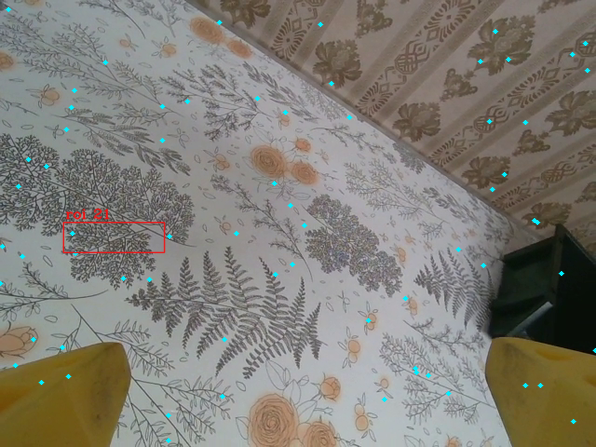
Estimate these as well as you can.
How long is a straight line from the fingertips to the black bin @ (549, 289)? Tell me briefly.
408 mm away.
